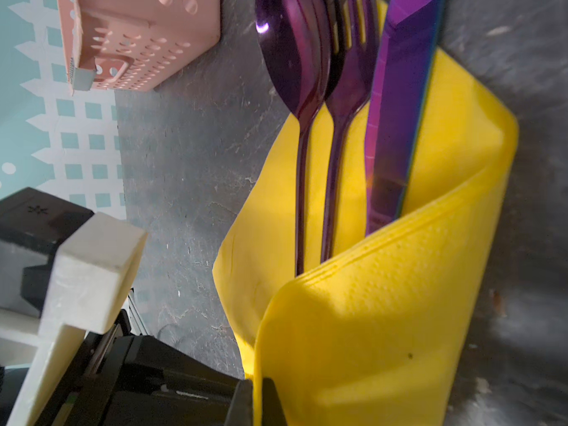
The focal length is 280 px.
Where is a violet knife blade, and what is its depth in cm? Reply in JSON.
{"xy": [408, 46], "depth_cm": 8.7}
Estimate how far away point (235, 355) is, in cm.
22.8
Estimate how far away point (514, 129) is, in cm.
7.2
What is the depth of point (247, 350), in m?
0.21
